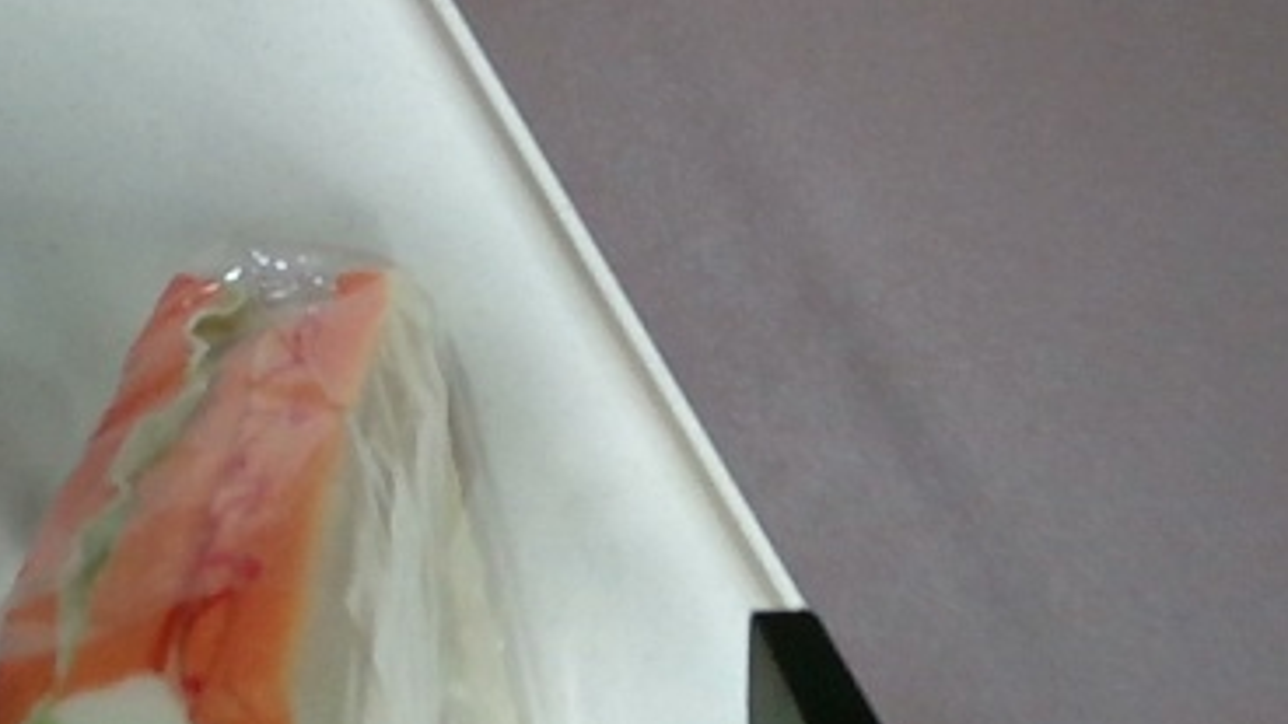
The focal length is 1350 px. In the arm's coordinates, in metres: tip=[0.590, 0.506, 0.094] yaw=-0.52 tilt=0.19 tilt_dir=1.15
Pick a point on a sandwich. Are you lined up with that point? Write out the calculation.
Sandwich: at (264, 620)
Where the gripper would land: (364, 625)
Offset right in the picture ≈ -0.009 m
Offset up in the picture ≈ 0.004 m
Picture right, in the arm's axes = (cos(yaw), sin(yaw)) = (cos(-0.52), sin(-0.52)) = (0.868, -0.497)
Picture up, in the arm's axes = (-sin(yaw), cos(yaw)) = (0.497, 0.868)
Move = offset right * picture right + offset up * picture up = -0.009 * (0.868, -0.497) + 0.004 * (0.497, 0.868) = (-0.006, 0.008) m
New position = tip + move = (0.590, 0.506) + (-0.006, 0.008) = (0.584, 0.514) m
Distance to move = sqrt((-0.006)^2 + 0.008^2) = 0.010 m
Lined up (within 0.02 m)? 0.010 < 0.02, so yes
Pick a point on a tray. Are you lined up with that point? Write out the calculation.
Tray: at (470, 166)
Where the gripper would land: (364, 625)
Offset right in the picture ≈ 0.012 m
Offset up in the picture ≈ 0.059 m
Picture right, in the arm's axes = (cos(yaw), sin(yaw)) = (cos(-0.52), sin(-0.52)) = (0.868, -0.497)
Picture up, in the arm's axes = (-sin(yaw), cos(yaw)) = (0.497, 0.868)
Move = offset right * picture right + offset up * picture up = 0.012 * (0.868, -0.497) + 0.059 * (0.497, 0.868) = (0.040, 0.045) m
New position = tip + move = (0.590, 0.506) + (0.040, 0.045) = (0.630, 0.551) m
Distance to move = sqrt(0.040^2 + 0.045^2) = 0.060 m
Lined up (within 0.02 m)? 0.060 >= 0.02, so no
